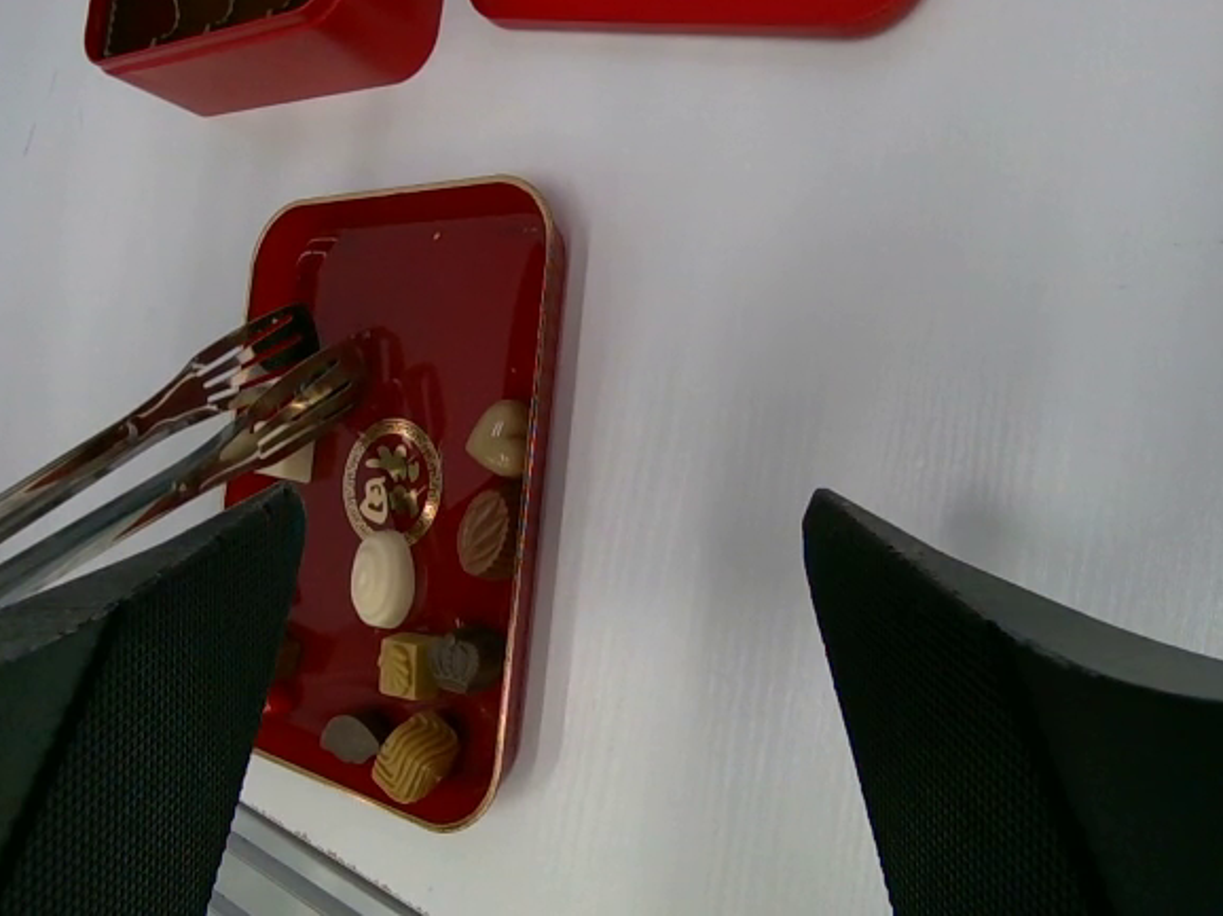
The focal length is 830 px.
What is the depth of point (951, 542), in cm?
23.3
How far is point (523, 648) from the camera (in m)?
0.297
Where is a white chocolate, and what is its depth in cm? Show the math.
Position in the image: (381, 568)
Opposite edges: (382, 532), (382, 627)
Size in pixels = 627 - 532 = 95 px
Actual size ≈ 3.7 cm
Depth = focal length * actual size / size in pixels = 830 * 3.7 / 95 = 32.3 cm
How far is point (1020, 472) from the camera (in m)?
0.226
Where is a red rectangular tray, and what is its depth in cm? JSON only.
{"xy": [367, 28], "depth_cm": 33.7}
